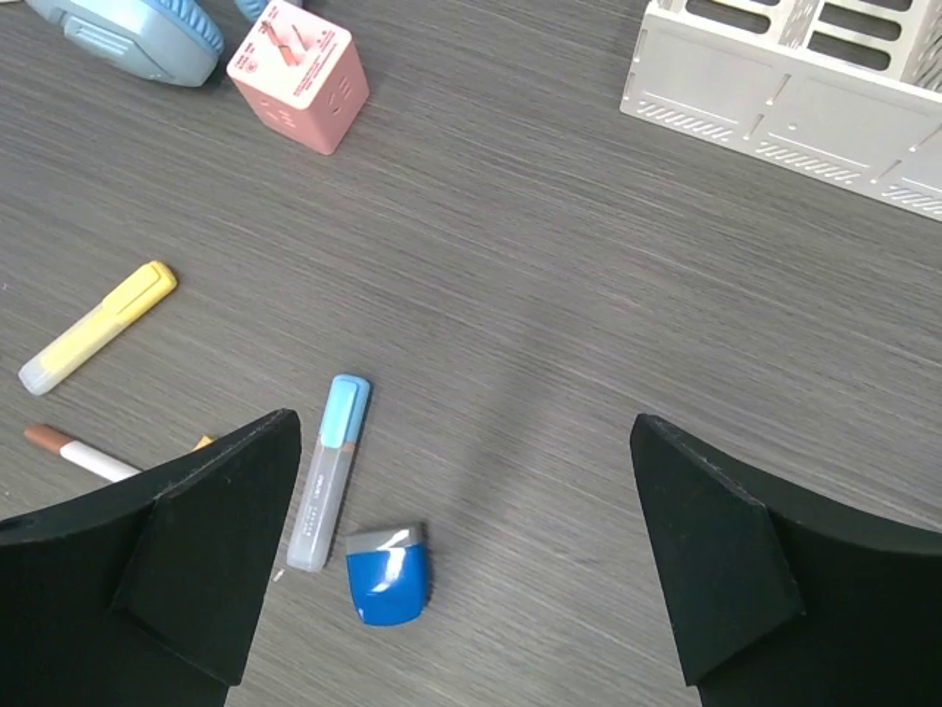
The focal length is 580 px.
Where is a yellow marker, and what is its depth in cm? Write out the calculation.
Position in the image: (152, 283)
Edges: (25, 386), (169, 268)
Span in the image = √((169 − 25)² + (386 − 268)²) = 186 px
Physical span ≈ 12.0 cm
Distance from the camera = focal length × physical span / span in the image = 580 × 12.0 / 186 = 37.4 cm
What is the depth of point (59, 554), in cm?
6.3
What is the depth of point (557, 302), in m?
0.37
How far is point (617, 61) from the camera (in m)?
0.40
